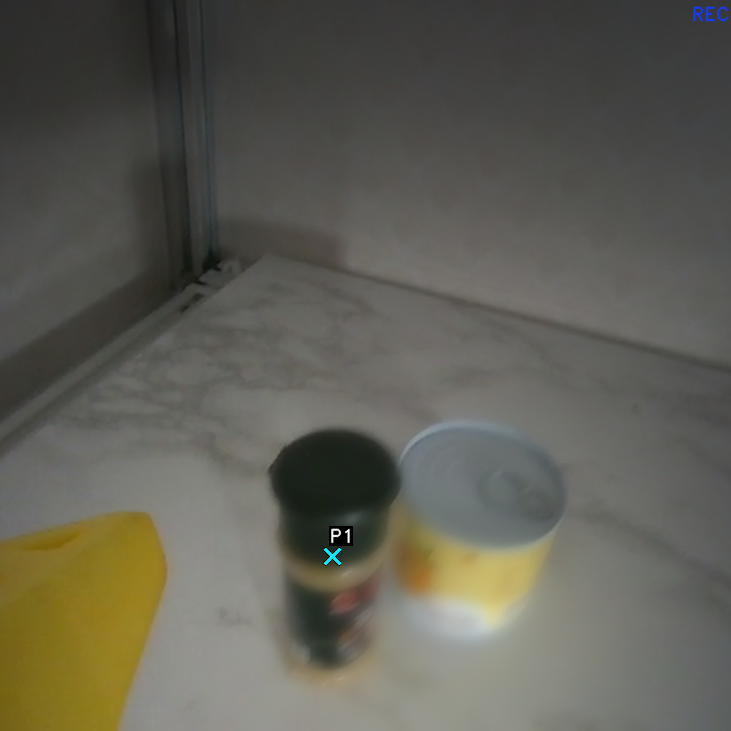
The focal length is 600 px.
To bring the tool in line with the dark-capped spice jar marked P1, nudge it left.
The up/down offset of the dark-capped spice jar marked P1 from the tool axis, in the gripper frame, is 7.2 centimetres down.
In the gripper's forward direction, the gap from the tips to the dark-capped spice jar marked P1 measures 6.3 centimetres.
